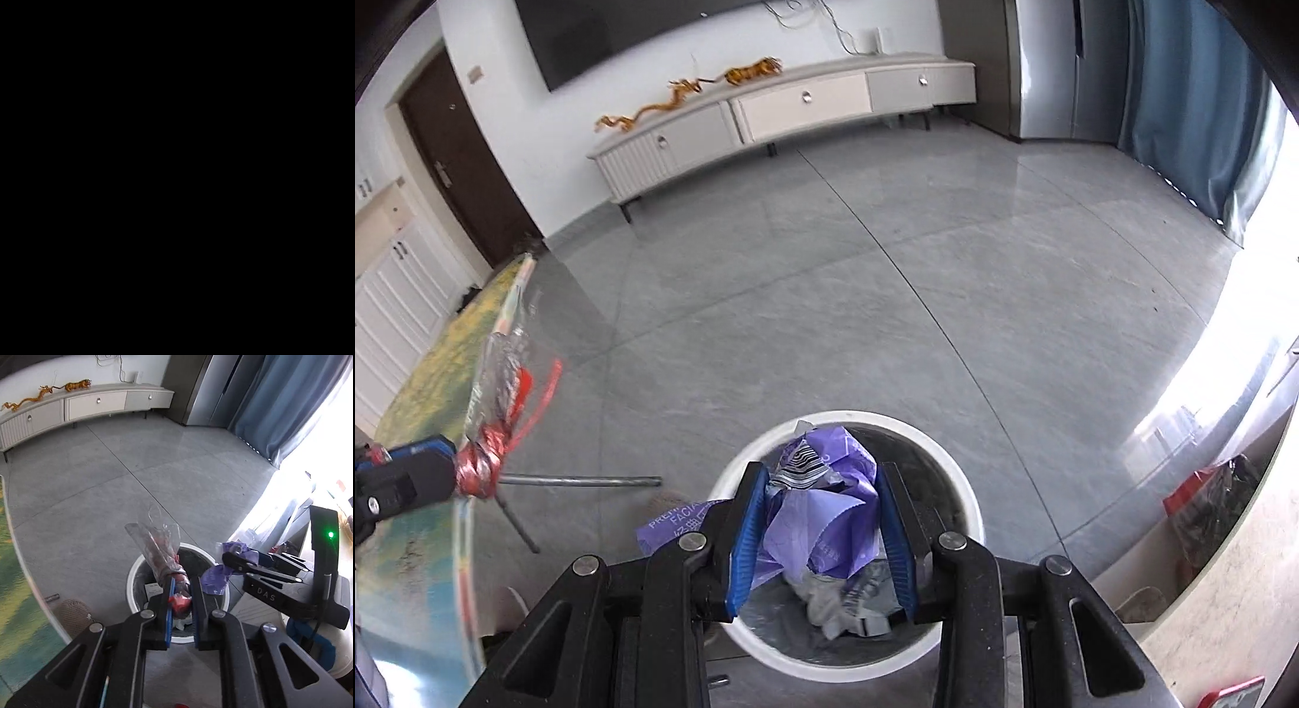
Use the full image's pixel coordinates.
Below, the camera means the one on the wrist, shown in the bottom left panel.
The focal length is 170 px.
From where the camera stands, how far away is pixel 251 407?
60.66 inches

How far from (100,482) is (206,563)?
747 mm

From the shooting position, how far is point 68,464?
2.851 feet

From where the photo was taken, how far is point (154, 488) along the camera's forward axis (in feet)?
3.000

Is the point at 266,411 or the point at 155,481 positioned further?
the point at 266,411

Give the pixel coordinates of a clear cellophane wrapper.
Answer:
(157, 545)

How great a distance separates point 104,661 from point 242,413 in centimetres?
251.7

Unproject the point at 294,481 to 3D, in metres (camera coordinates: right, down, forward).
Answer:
(1.576, -0.690, 1.770)

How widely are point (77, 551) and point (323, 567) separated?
0.735m

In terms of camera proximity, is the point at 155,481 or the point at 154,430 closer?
the point at 155,481

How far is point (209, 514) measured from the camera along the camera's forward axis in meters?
0.916

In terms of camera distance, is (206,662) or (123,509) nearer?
(206,662)

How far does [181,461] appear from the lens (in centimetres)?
116.1

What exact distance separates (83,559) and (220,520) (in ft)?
2.359

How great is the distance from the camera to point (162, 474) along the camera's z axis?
1014 millimetres

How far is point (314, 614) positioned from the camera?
0.298 ft

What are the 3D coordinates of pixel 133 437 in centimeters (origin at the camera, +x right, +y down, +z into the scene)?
(-36.8, -81.0, 123.4)

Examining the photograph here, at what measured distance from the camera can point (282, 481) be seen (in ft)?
5.289
